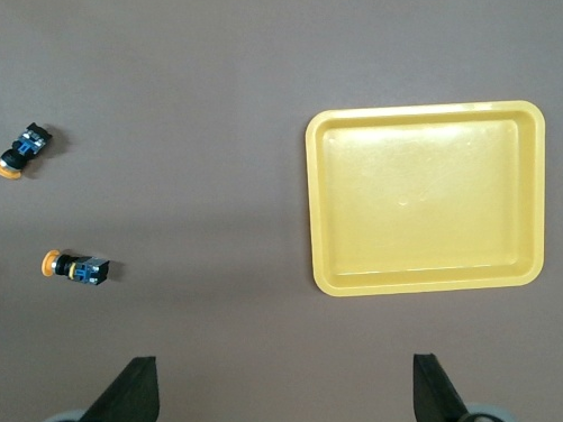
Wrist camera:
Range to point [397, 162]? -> 24.3 inches.
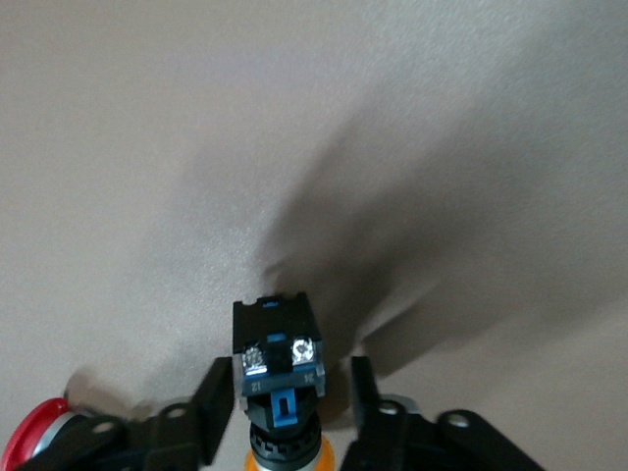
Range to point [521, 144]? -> 4.8 inches.
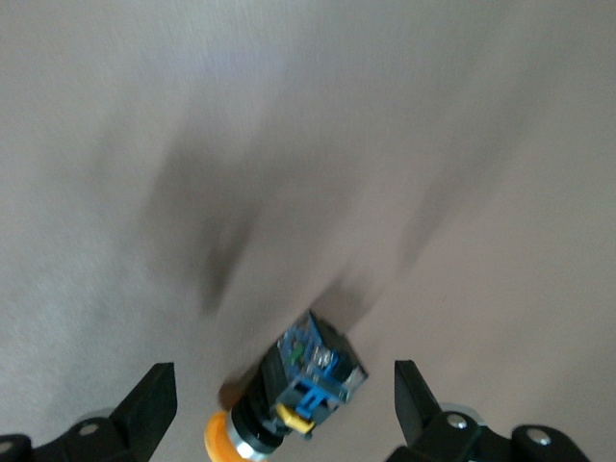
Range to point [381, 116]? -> 6.6 inches.
